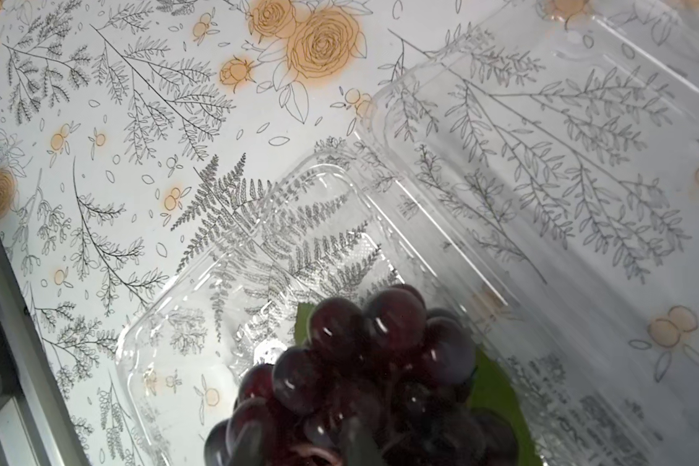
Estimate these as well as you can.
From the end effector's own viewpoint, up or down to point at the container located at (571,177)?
Up
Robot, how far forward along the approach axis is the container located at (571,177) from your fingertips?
Approximately 0.101 meters
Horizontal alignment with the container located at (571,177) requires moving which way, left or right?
Right
